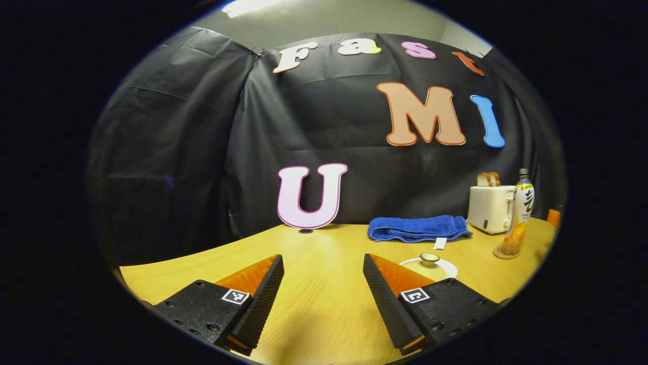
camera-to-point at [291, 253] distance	14.2 in
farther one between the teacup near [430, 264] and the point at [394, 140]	the point at [394, 140]
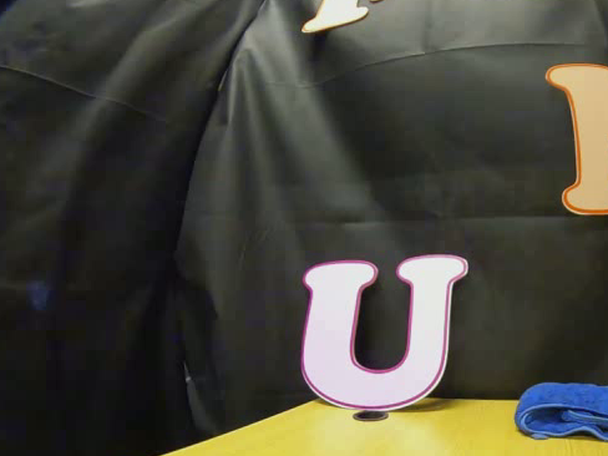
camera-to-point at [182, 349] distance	28.1 in
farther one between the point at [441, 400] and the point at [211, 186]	the point at [211, 186]
